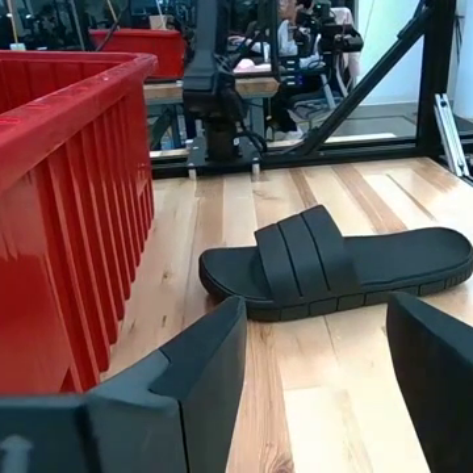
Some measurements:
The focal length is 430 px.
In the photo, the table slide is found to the right of the gripper.
